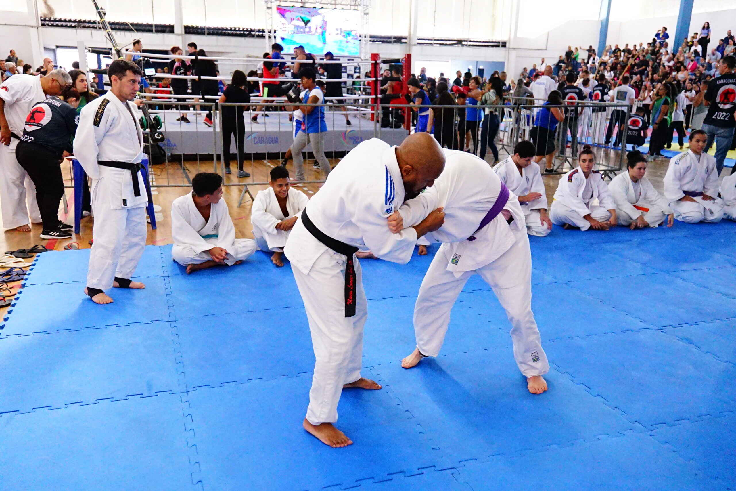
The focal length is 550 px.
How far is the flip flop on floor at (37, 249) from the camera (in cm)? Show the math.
Opposite edges: (27, 252), (47, 249)
Real size ≈ 18.0 cm
Size in the image = √((47 - 27)² + (252 - 249)²) = 20 px
Depth = focal length × real size / size in the image = 550 × 18.0 / 20 = 495.0 cm
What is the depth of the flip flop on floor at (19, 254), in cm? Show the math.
Opposite edges: (5, 253), (31, 253)
Real size ≈ 21.6 cm
Size in the image = 31 - 5 = 26 px
Depth = focal length × real size / size in the image = 550 × 21.6 / 26 = 456.9 cm
